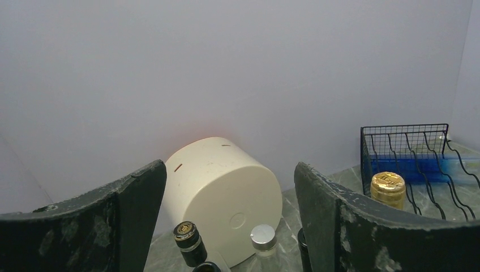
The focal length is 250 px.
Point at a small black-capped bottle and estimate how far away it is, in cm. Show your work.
Location: (187, 236)
Endpoints: (179, 248), (201, 239)
Size in the image = sqrt((201 - 179)**2 + (248 - 239)**2) = 24 px
Real size ~ 2.7 cm
Depth = focal length * real size / size in the image = 250 * 2.7 / 24 = 28.1 cm
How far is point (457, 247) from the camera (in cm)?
4.3
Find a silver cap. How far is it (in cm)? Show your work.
Location: (262, 235)
Endpoints: (260, 225), (265, 250)
Size in the image = sqrt((265 - 260)**2 + (250 - 225)**2) = 25 px
Real size ~ 3.2 cm
Depth = focal length * real size / size in the image = 250 * 3.2 / 25 = 32.0 cm
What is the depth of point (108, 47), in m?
0.499
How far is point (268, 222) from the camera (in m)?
0.535
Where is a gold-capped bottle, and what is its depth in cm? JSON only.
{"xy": [387, 185], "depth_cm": 22.5}
